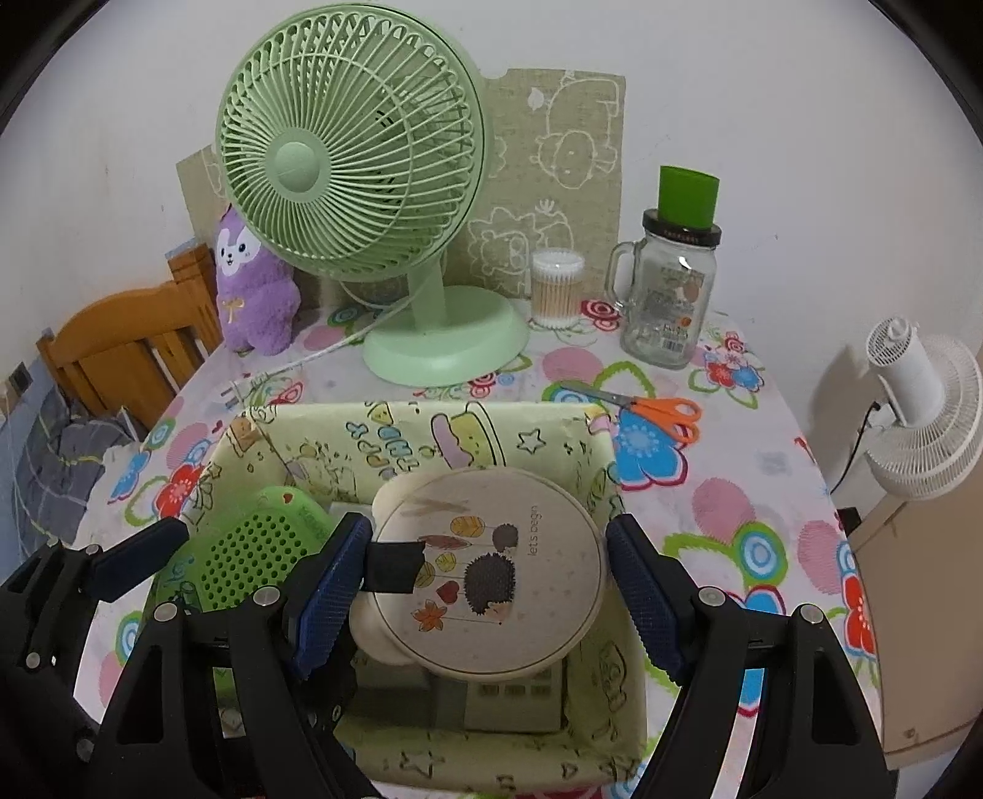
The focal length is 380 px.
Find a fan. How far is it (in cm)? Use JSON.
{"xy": [353, 137], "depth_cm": 15.5}
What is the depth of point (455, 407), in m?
0.173
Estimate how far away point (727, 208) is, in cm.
33.9
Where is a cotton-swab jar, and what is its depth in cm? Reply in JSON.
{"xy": [558, 270], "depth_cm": 35.0}
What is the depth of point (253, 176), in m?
0.178
